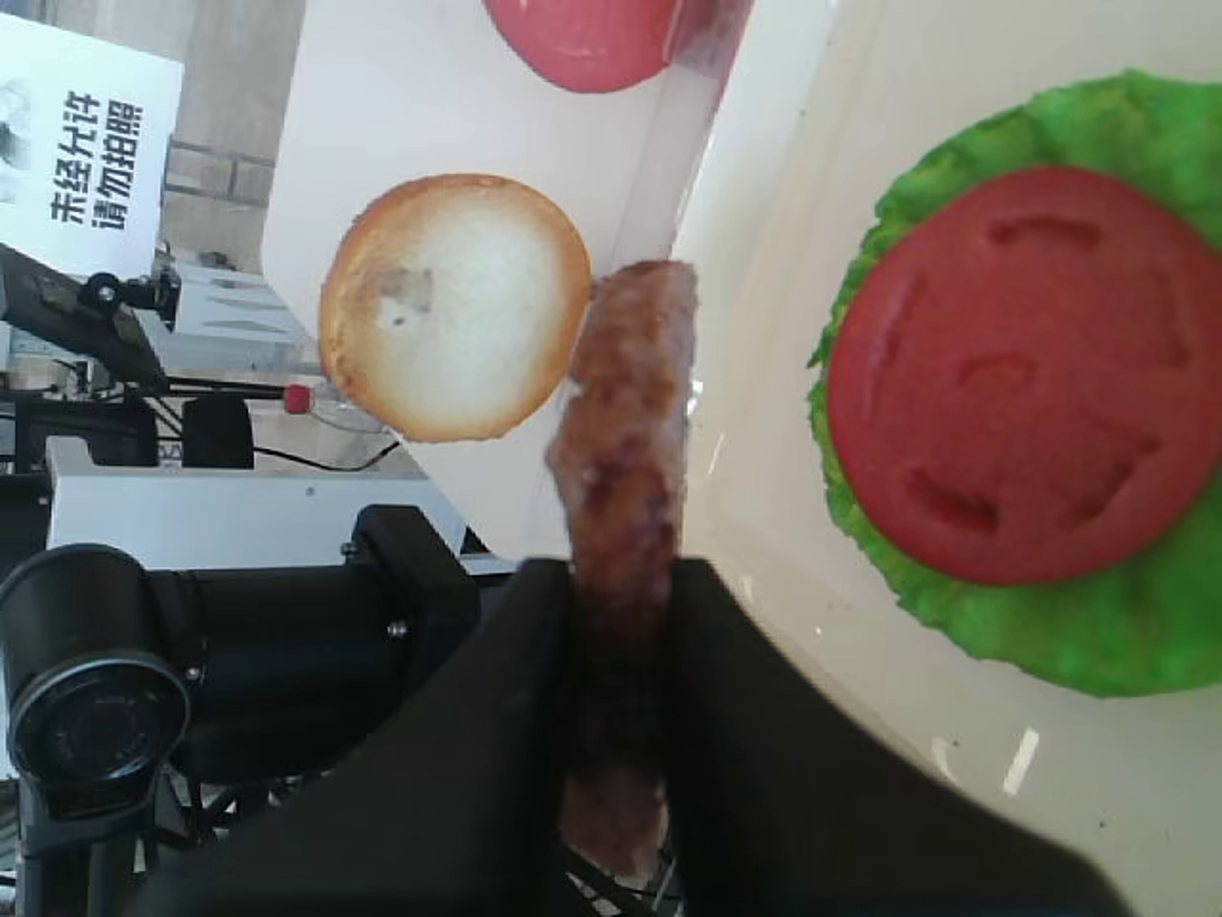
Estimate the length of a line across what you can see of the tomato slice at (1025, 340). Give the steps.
Real size ≈ 8.1 cm
Opposite edges: (1025, 170), (1025, 581)
Size in pixels = 581 − 170 = 411 px
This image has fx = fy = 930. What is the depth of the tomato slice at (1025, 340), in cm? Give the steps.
Depth = focal length × real size ÷ size in pixels = 930 × 8.1 ÷ 411 = 18.3 cm
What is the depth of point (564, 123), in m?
0.381
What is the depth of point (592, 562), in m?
0.109
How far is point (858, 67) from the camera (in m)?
0.257
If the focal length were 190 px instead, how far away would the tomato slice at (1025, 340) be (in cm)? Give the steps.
Depth = focal length × real size ÷ size in pixels = 190 × 8.1 ÷ 411 = 3.7 cm
